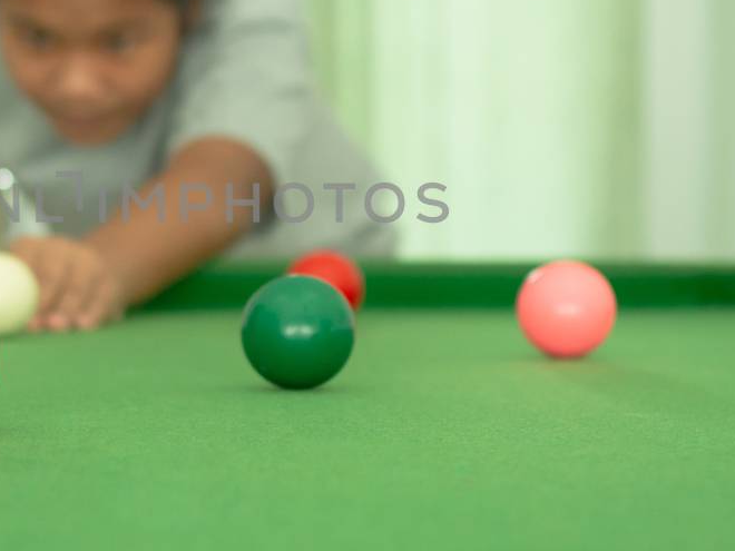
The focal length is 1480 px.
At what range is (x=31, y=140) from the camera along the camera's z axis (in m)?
2.89

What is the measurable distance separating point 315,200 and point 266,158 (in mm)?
546

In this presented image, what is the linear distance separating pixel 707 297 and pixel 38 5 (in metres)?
1.20

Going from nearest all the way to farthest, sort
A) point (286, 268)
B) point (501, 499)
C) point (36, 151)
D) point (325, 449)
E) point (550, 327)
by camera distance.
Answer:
point (501, 499) → point (325, 449) → point (550, 327) → point (286, 268) → point (36, 151)

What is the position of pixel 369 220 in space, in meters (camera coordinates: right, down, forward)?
(0.00, -0.11, 3.11)

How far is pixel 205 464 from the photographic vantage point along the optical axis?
39.8 inches

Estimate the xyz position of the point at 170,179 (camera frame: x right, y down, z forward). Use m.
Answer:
(-0.31, -0.15, 2.35)

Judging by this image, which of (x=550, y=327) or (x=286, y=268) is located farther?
(x=286, y=268)

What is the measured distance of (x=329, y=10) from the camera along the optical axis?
19.8 feet

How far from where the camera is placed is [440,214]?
617 centimetres

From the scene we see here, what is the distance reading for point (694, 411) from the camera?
1.34m

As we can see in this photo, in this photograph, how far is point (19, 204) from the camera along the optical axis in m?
5.51

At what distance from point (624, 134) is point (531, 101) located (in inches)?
16.0

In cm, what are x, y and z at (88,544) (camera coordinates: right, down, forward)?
(-14, 14, 76)

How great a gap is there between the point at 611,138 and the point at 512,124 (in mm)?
418

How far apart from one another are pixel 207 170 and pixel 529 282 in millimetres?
735

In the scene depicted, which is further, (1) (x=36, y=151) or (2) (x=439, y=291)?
(1) (x=36, y=151)

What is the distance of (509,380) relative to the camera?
5.10 feet

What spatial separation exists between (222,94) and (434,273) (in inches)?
18.7

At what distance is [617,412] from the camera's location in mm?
1316

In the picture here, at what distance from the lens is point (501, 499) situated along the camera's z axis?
2.98ft

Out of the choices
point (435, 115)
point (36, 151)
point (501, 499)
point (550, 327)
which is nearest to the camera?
point (501, 499)

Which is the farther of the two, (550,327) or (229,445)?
(550,327)
